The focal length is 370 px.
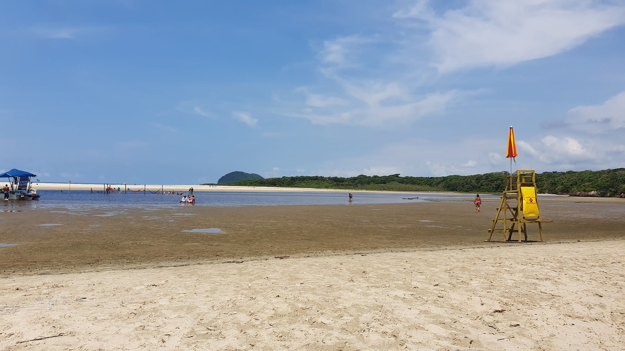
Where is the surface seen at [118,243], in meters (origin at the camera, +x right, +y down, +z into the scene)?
(-7.31, 2.55, 14.02)

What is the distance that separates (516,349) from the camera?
4668 millimetres

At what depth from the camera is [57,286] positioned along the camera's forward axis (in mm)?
7250

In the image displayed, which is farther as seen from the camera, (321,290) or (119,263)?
(119,263)

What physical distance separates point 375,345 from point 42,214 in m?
28.4

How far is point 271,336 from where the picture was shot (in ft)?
16.3

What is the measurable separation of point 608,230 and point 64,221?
30579mm

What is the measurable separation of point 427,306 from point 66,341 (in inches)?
204

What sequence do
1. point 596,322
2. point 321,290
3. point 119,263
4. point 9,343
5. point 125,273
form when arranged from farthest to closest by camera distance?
point 119,263 → point 125,273 → point 321,290 → point 596,322 → point 9,343

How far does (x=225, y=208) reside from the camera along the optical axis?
111ft

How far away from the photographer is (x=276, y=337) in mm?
4934

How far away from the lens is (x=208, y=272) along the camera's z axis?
8.75m

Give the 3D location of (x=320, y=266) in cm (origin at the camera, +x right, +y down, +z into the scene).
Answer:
(21, 227, 931)

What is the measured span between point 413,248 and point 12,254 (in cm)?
1302

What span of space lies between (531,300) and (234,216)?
2163cm

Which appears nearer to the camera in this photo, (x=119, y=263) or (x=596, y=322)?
(x=596, y=322)

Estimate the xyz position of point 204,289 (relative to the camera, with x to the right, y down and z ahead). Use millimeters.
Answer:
(-2072, 2177, 7121)

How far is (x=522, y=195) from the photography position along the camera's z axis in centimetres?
1518

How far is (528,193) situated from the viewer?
15.2 meters

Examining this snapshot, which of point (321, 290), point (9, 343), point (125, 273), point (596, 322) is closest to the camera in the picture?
point (9, 343)

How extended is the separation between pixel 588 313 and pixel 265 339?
5001 mm

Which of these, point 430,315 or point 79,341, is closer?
point 79,341

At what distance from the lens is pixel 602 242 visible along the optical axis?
14320 mm
